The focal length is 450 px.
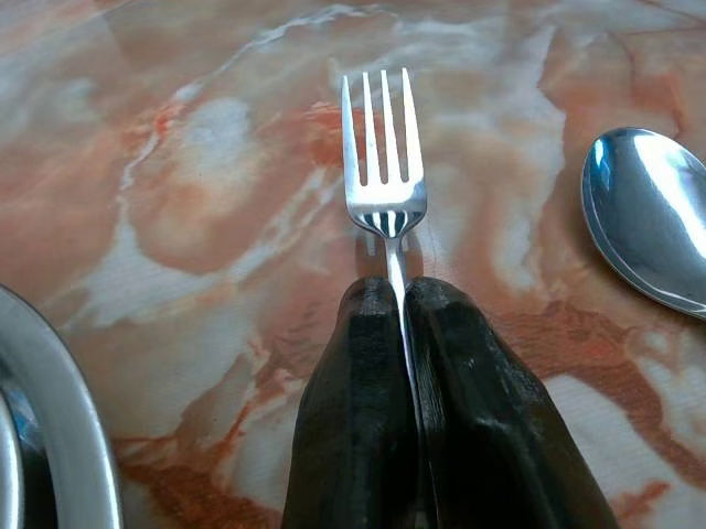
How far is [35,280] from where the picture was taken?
14.9 centimetres

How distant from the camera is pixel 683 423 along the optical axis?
0.100 meters

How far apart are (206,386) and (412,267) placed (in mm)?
67

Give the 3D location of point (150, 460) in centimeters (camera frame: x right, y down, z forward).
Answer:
(-5.0, 5.0, 10.9)

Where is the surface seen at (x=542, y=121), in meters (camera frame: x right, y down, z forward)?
(0.074, -0.053, 0.171)

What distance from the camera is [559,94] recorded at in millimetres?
181

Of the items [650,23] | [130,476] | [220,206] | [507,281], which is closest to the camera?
[130,476]

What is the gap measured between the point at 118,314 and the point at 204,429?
5.0 cm

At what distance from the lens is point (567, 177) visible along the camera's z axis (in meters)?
0.151

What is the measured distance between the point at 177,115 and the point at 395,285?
0.146 metres

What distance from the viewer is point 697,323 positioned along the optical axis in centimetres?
11.4

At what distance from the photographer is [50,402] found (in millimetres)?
75

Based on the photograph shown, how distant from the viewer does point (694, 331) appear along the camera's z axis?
113 millimetres

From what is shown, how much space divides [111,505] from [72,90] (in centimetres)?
23.3

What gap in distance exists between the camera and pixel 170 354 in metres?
0.126

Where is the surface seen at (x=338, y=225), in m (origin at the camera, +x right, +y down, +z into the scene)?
(-0.005, -0.011, 0.149)

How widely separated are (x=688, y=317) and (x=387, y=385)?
9.8 centimetres

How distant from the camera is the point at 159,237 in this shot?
0.155 m

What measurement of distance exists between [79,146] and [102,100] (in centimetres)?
3.7

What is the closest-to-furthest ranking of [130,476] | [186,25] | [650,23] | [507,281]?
[130,476] → [507,281] → [650,23] → [186,25]

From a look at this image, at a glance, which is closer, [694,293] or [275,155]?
[694,293]

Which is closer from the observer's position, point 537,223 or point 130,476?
point 130,476

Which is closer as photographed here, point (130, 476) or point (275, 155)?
point (130, 476)
